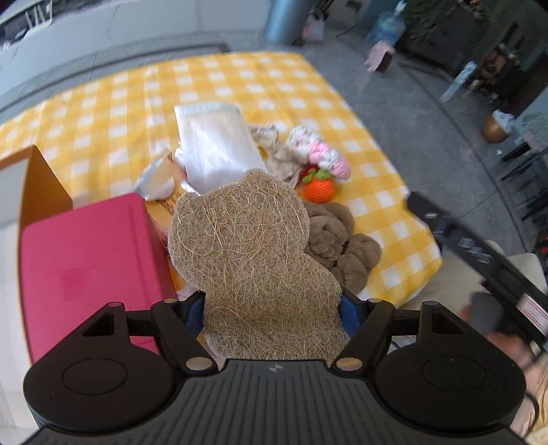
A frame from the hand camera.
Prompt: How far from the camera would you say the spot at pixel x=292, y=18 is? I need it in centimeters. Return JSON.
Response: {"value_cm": 113.8}

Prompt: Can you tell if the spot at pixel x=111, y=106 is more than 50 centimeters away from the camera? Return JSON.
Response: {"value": false}

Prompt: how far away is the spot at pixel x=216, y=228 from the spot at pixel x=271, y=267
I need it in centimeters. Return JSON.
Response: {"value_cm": 3.1}

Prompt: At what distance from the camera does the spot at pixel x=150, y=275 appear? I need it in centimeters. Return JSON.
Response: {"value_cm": 14.6}

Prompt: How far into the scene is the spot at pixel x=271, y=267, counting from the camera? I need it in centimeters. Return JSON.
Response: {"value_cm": 11.6}

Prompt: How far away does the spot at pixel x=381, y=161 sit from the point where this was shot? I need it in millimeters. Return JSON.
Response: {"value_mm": 416}

